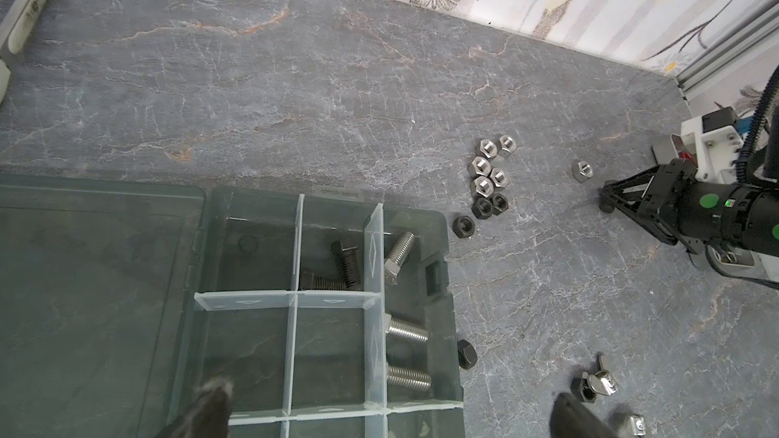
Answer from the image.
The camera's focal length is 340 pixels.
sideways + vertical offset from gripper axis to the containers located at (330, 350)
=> left: 1.9 inches, then down: 5.2 inches
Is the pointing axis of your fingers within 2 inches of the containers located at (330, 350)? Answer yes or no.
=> no
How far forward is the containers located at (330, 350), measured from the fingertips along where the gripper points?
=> 5.6 inches
